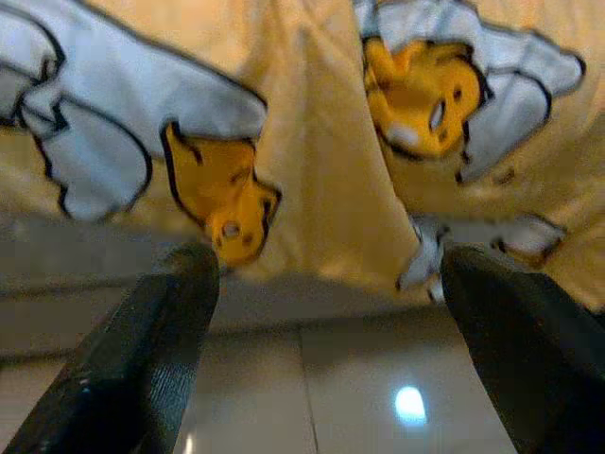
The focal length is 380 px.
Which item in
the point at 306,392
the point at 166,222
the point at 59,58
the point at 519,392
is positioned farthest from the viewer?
the point at 306,392

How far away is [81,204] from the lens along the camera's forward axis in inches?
13.77

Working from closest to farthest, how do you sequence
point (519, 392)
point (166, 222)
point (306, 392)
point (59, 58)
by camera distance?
point (519, 392), point (59, 58), point (166, 222), point (306, 392)

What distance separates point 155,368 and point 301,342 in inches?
29.81

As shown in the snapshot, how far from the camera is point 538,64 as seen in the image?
0.350 m

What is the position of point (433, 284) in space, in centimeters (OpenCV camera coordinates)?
(16.9, 7.8, 48.9)

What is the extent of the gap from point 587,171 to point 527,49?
0.543ft

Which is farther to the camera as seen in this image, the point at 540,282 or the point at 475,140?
the point at 475,140

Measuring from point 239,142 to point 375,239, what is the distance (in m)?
0.174

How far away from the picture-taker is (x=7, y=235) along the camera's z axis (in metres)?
0.383

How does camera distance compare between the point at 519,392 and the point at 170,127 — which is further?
the point at 170,127

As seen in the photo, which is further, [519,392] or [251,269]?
[251,269]

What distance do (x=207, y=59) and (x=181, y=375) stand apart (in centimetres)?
28.8

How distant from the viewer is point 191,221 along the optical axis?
1.217 ft

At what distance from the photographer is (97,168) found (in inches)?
12.98

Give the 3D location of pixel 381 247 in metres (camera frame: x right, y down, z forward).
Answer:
(0.086, 0.026, 0.412)

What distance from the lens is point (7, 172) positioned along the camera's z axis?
326mm

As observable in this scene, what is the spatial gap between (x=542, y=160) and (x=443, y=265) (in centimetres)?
36.5

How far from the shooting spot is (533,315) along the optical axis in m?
0.067

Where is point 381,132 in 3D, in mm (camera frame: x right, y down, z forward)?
(72, -82, 346)

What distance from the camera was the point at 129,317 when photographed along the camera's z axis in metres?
0.066

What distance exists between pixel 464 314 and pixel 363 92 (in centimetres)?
25.9

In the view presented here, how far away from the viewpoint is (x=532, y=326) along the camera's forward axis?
6.7 cm
